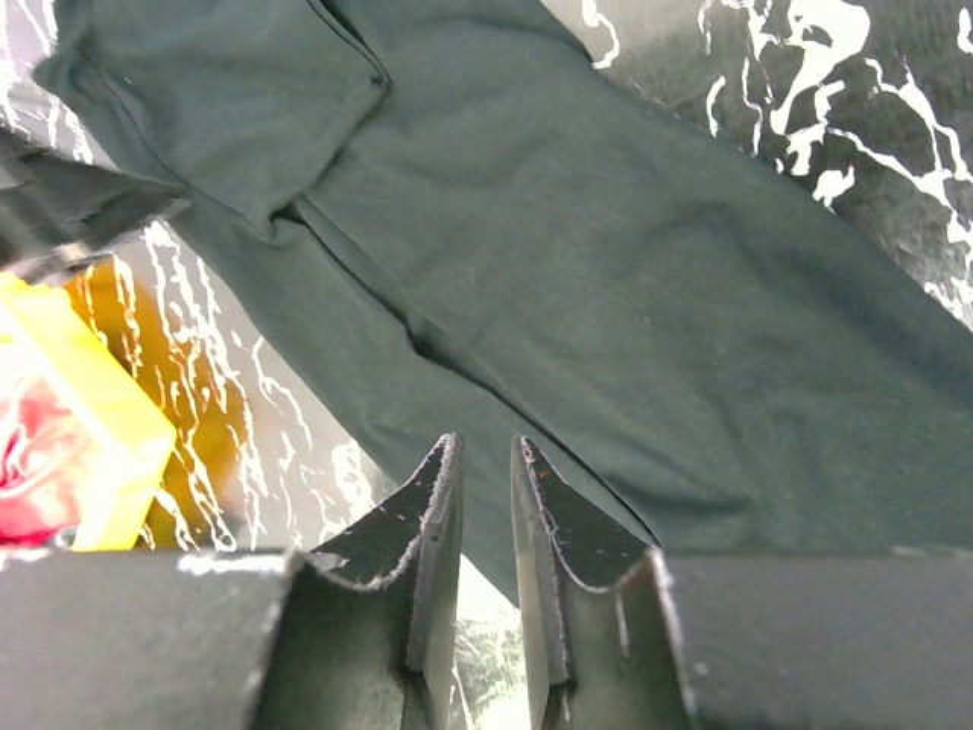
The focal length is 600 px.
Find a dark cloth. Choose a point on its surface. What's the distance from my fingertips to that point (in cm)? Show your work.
Where the fingertips would meet: at (485, 449), depth ≈ 14.9 cm
Dark cloth: at (484, 244), depth ≈ 31.8 cm
Ahead = object depth − fingertip depth = 31.8 − 14.9 = 16.9 cm
Right of the fingertips ≈ -0.3 cm
Down from the fingertips ≈ -8.7 cm
Total distance = √(ahead² + right² + down²) = √(16.9² + (-0.3)² + (-8.7)²) = 19.0 cm
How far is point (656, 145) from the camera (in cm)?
26.9
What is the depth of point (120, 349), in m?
0.498
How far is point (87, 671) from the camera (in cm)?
3.0
